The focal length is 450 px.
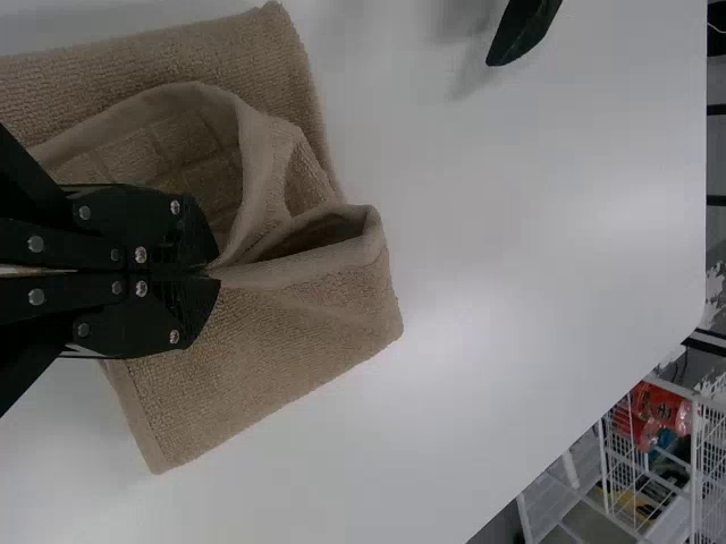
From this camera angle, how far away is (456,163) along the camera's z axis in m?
0.368

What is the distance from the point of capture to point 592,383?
0.535 meters

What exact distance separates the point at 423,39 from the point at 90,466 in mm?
364

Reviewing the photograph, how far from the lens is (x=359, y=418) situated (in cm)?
36.6

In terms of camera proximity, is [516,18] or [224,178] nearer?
[224,178]

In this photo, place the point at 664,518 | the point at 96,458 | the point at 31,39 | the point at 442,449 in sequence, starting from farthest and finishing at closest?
the point at 664,518 > the point at 442,449 > the point at 96,458 > the point at 31,39

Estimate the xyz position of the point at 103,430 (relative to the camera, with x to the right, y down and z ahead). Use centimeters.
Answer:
(-16.0, 9.8, 26.8)

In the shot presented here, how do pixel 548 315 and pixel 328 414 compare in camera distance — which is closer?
pixel 328 414

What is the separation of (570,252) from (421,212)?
0.202 metres

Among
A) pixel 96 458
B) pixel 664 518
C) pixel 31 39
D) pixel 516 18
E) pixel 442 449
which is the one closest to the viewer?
pixel 31 39

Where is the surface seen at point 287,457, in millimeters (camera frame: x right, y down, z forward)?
(-61, 143, 337)

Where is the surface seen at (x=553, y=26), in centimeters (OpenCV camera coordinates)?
(16.4, -21.7, 39.4)

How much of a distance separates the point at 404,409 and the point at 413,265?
12.8 centimetres

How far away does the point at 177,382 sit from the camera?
24.7 centimetres

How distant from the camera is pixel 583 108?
0.435 metres

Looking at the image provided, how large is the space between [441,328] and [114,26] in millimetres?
313

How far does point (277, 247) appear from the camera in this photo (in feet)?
0.831

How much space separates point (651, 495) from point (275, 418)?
86.29 inches

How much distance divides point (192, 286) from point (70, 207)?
52 millimetres

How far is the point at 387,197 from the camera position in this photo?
34.1 centimetres

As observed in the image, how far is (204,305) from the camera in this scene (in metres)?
0.169

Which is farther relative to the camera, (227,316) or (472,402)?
(472,402)

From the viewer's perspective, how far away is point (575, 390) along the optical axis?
51.9 cm
